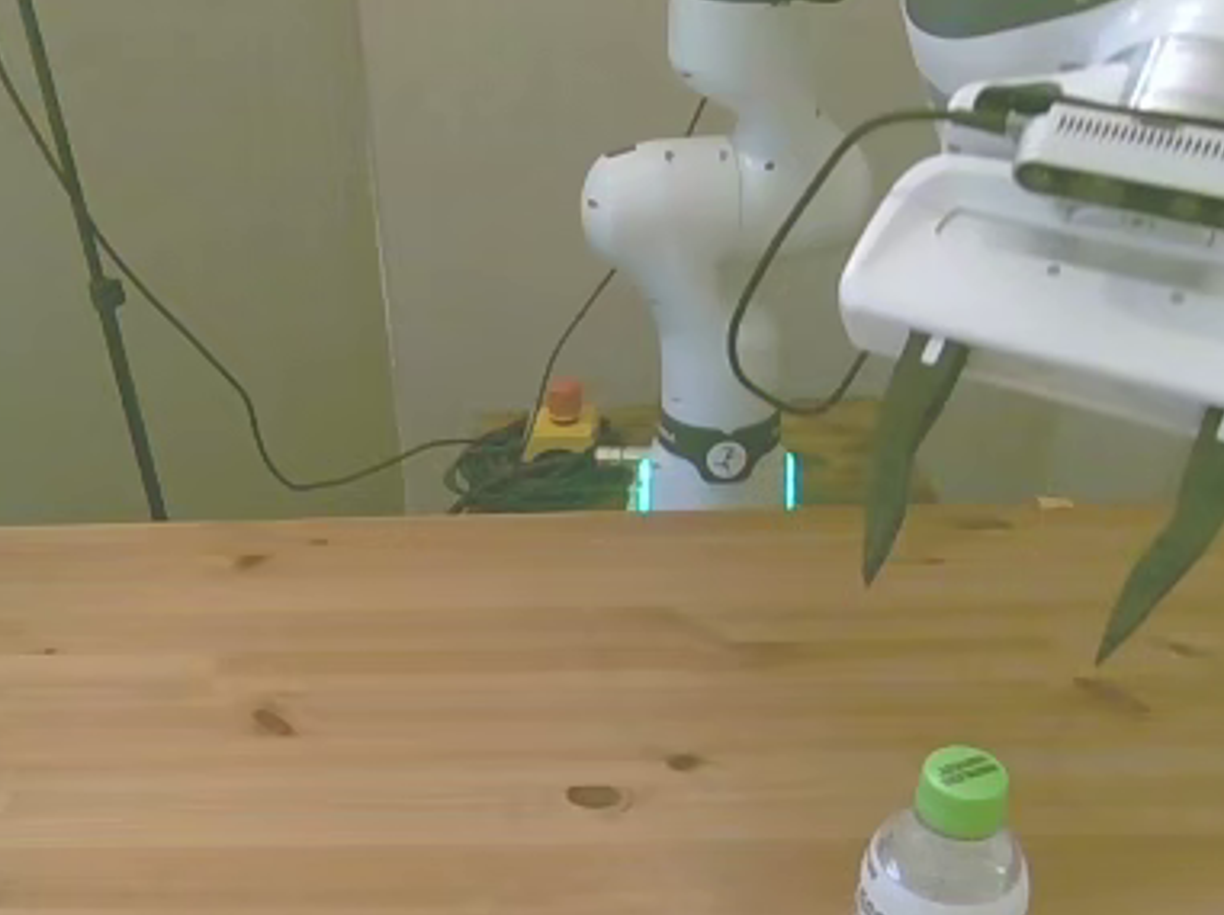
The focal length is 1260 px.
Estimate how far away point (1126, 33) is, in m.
0.490
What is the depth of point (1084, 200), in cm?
47.9
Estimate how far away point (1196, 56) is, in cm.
46.0
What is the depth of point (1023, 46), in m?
0.515
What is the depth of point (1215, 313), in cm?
45.0
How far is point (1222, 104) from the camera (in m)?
0.451
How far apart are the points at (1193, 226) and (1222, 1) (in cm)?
8.9
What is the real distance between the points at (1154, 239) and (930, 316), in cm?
8.3
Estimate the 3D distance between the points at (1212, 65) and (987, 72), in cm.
9.6
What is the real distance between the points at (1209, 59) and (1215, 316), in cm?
9.6
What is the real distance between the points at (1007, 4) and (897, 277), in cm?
12.3
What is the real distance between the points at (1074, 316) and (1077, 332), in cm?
0.7
